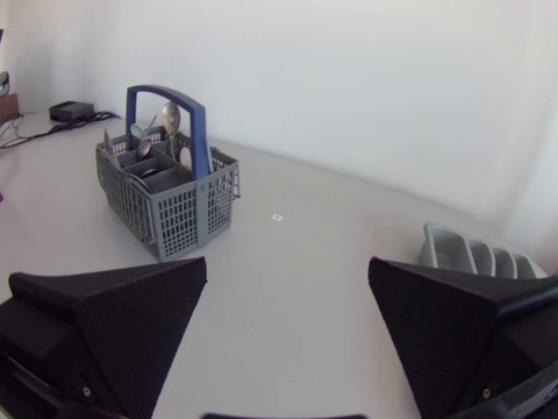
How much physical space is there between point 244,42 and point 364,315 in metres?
0.67

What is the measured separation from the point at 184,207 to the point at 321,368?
25.6cm

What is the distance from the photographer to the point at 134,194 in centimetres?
29.6

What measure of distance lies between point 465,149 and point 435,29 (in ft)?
1.03

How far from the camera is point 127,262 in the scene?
333 millimetres

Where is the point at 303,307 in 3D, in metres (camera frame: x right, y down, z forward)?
(0.031, 0.128, 0.325)

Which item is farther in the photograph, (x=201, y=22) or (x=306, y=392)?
(x=201, y=22)

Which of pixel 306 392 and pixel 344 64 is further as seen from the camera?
pixel 344 64

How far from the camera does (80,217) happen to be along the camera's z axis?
1.255 feet

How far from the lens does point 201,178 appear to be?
12.68 inches

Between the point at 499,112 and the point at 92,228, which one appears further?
the point at 499,112

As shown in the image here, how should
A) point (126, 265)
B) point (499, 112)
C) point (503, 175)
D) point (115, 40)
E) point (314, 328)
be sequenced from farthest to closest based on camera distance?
1. point (115, 40)
2. point (503, 175)
3. point (499, 112)
4. point (126, 265)
5. point (314, 328)

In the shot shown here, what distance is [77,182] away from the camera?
1.525 feet

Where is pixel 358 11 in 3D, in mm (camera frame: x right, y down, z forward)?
(183, -463, 471)

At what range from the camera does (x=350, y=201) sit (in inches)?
22.22

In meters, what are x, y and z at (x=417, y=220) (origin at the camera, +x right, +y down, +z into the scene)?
(0.314, 0.028, 0.543)

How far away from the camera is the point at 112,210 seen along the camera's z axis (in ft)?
1.36

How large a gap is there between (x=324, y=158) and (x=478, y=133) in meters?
0.43

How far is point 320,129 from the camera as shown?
656 mm

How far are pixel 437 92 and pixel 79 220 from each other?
0.81 metres

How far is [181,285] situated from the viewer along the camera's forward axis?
0.07 meters

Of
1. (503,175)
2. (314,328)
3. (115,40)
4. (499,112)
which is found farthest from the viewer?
(115,40)

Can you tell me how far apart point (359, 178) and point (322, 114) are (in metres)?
0.19
